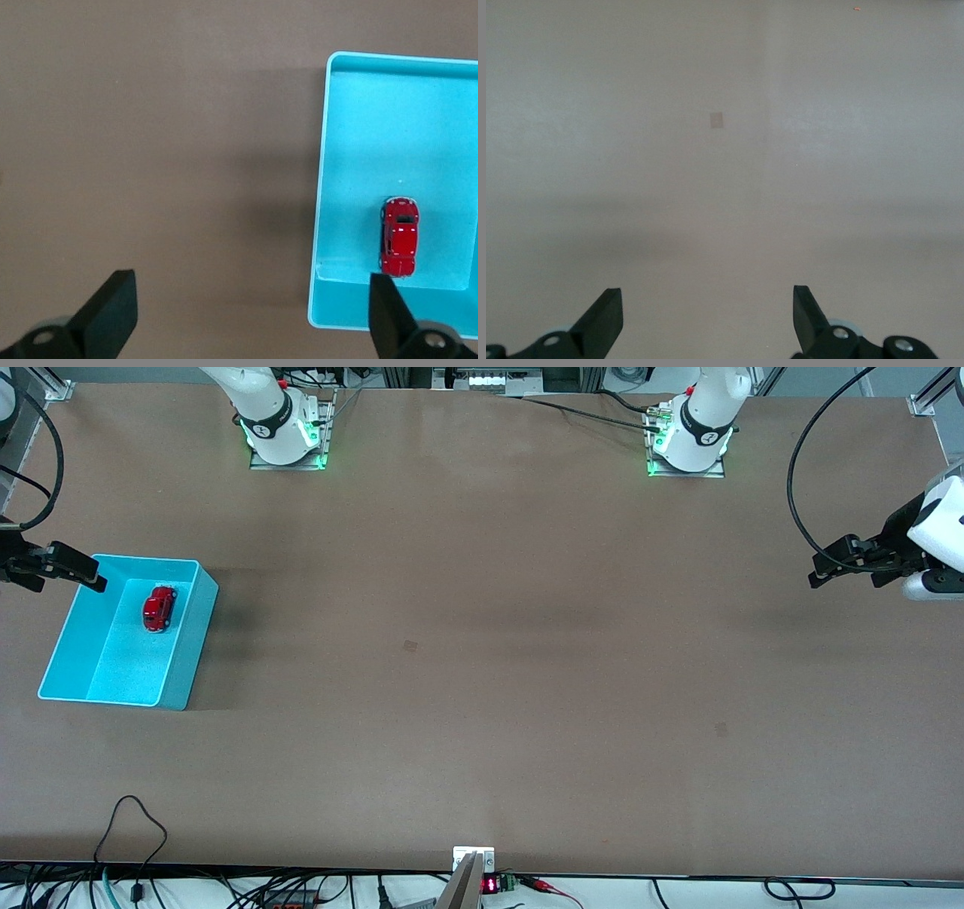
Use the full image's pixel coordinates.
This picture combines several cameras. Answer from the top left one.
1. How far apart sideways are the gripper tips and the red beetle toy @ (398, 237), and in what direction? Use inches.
6.2 in right
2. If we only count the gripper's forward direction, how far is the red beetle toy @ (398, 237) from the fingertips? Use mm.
316 mm
